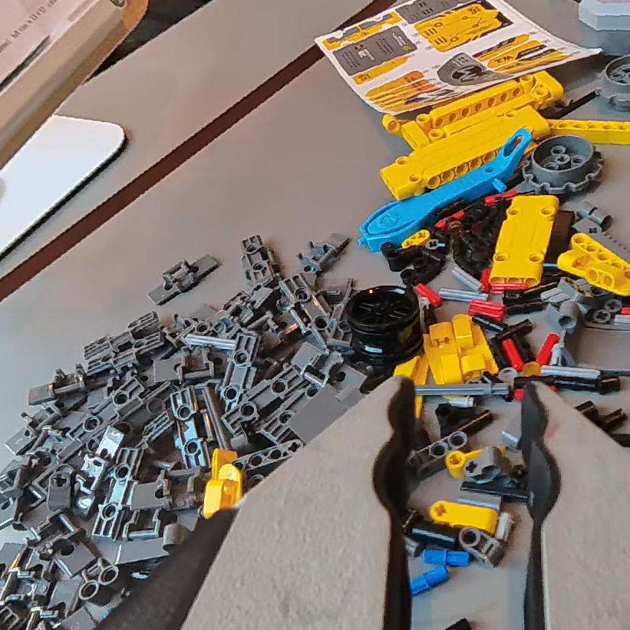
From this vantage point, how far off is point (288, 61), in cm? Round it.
51 cm
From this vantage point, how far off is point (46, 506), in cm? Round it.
28 cm
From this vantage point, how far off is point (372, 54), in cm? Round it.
48 cm
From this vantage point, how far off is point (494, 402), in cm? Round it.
24 cm
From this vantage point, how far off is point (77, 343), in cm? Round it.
36 cm
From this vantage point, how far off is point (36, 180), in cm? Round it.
49 cm
